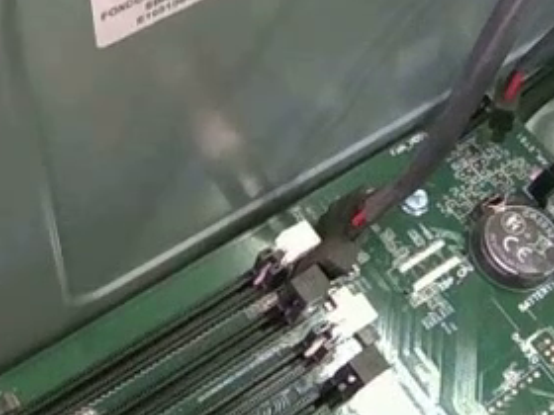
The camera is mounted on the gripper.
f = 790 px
Seen from the camera, the coin battery at pixel [519, 240] lies at a depth of eight inches.
The camera sees the spot at [475, 220] at a depth of eight inches.
Between the spot at [363, 336] and the spot at [64, 99], the more distant from the lens is the spot at [363, 336].
The distance from the camera to the spot at [228, 95] is five inches.
